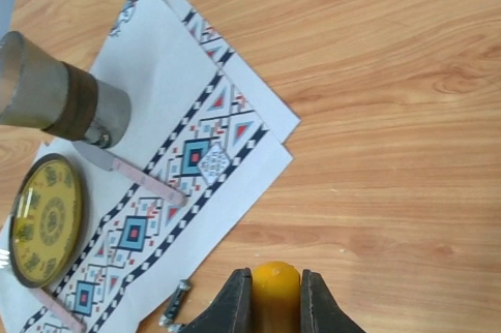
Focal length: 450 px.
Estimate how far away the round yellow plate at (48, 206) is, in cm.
49.7
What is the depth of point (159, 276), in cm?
37.8
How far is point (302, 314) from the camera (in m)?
0.105
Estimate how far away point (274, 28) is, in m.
0.347
